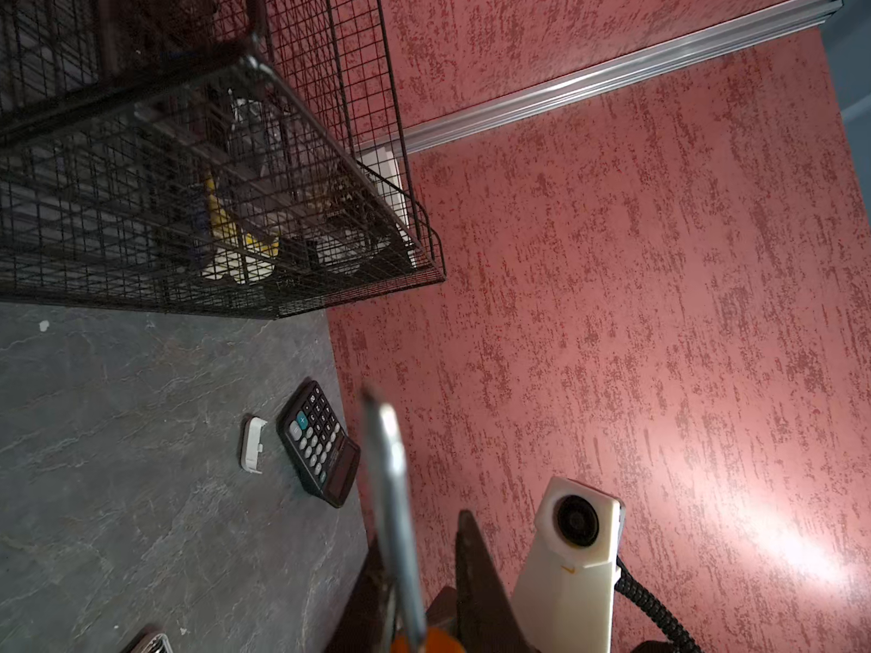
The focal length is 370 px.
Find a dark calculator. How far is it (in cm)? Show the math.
Position in the image: (323, 452)
Endpoints: (289, 402), (348, 493)
Size in the image = √((348 − 289)² + (493 − 402)²) = 108 px
True size ≈ 15.5 cm
Distance from the camera = focal length × true size / size in the image = 370 × 15.5 / 108 = 53.1 cm
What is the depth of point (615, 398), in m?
0.667
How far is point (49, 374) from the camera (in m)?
0.246
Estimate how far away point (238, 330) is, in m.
0.441
